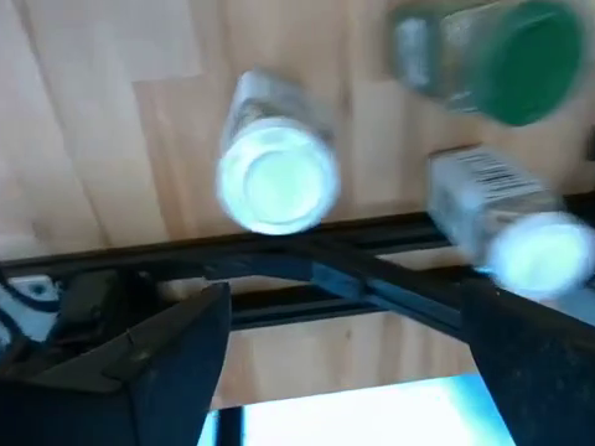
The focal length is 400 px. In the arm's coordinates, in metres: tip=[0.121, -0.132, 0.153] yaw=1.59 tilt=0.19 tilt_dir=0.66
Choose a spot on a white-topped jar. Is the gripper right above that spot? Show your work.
White-topped jar: pixel (275, 180)
Where the gripper would land: (314, 209)
Offset right in the image ≈ -0.014 m
Offset up in the image ≈ 0.012 m
Image right, in the arm's axes = (cos(yaw), sin(yaw)) = (cos(1.59), sin(1.59)) = (-0.019, 1.000)
Image up, in the arm's axes = (-sin(yaw), cos(yaw)) = (-1.000, -0.019)
Move = offset right × image right + offset up × image up = -0.014 × (-0.019, 1.000) + 0.012 × (-1.000, -0.019) = (-0.012, -0.014) m
Goal = tip + move = (0.121, -0.132) + (-0.012, -0.014) = (0.109, -0.146) m
Length of the move = √((-0.012)² + (-0.014)²) = 0.018 m
Lined up (within 0.02 m)? 0.018 < 0.02, so yes
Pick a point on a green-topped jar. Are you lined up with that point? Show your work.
Green-topped jar: pixel (500, 50)
Where the gripper would land: (314, 209)
Offset right in the image ≈ 0.073 m
Offset up in the image ≈ 0.055 m
Image right, in the arm's axes = (cos(yaw), sin(yaw)) = (cos(1.59), sin(1.59)) = (-0.019, 1.000)
Image up, in the arm's axes = (-sin(yaw), cos(yaw)) = (-1.000, -0.019)
Move = offset right × image right + offset up × image up = 0.073 × (-0.019, 1.000) + 0.055 × (-1.000, -0.019) = (-0.056, 0.072) m
Goal = tip + move = (0.121, -0.132) + (-0.056, 0.072) = (0.065, -0.060) m
Length of the move = √((-0.056)² + 0.072²) = 0.091 m
Lined up (within 0.02 m)? 0.091 ≥ 0.02, so no
